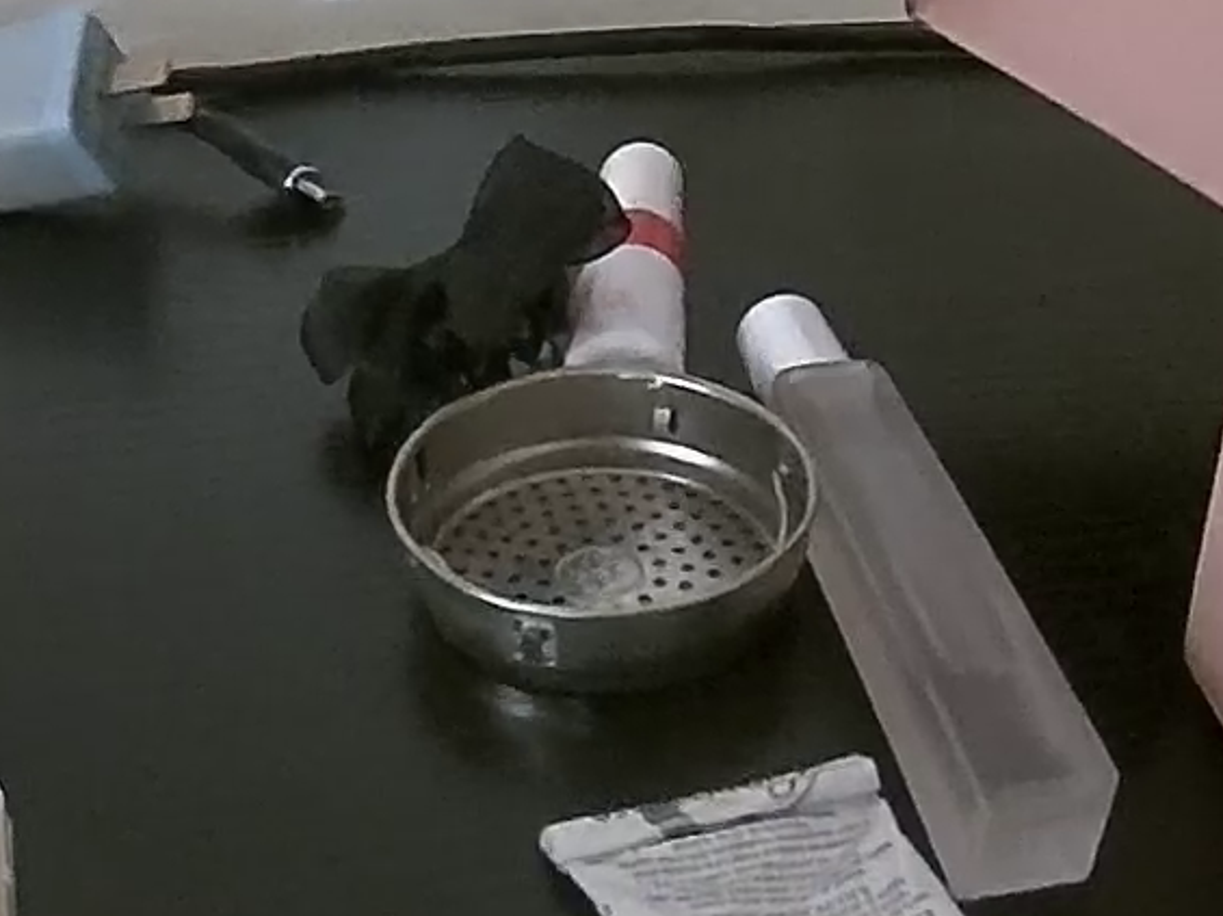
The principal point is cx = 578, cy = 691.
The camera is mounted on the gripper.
Query: camera frame is x right, y up, z forward. where is the perforated metal strainer, in millimeters?
Result: 5, 9, 217
Query: If the camera's axes are x right, y up, z forward, what are the coordinates of the red-banded tube relative to the camera, in millimeters?
Result: 12, 59, 253
Query: so where's the black hair bow relative to the camera? x, y, z please, in millimeters, axes x right, y up, z forward.
Result: -15, 48, 224
Query: Hey, could you tell me where the frosted square bottle sits relative to the gripper camera? Give me x, y, z in millimeters, with the axes defined as x right, y up, z forward.
Result: 42, 3, 188
